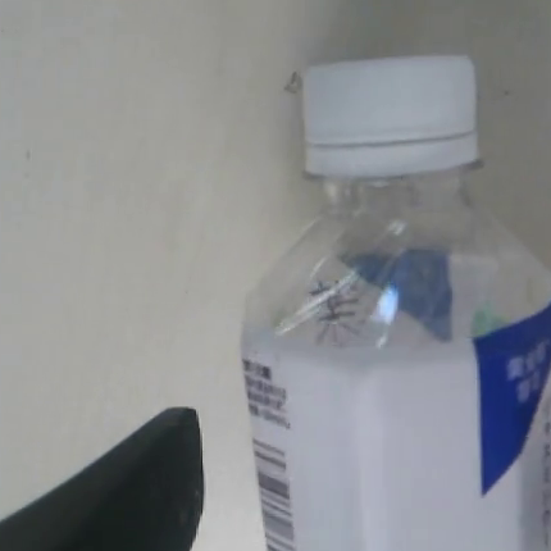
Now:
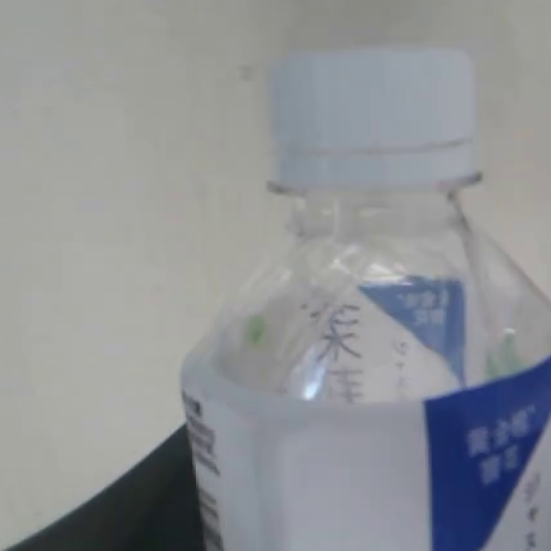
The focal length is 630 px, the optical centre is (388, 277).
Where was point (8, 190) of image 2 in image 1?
out of view
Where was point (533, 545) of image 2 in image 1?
moved
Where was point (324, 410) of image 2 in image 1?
moved
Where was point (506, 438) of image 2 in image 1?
moved
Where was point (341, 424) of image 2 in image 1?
moved
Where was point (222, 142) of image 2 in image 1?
[237, 163]
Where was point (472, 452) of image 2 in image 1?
moved
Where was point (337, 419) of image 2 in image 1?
moved
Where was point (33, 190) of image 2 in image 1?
out of view
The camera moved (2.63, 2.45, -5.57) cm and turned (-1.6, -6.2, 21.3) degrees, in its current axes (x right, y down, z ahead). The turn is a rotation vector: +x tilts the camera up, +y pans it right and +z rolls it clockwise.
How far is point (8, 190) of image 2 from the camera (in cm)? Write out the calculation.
Same point in image 1: out of view, so can't triangulate
Estimated depth ≈ 20.8 cm
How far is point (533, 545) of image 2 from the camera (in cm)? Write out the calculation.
Same point in image 1: it moved, so can't triangulate
Estimated depth ≈ 8.6 cm
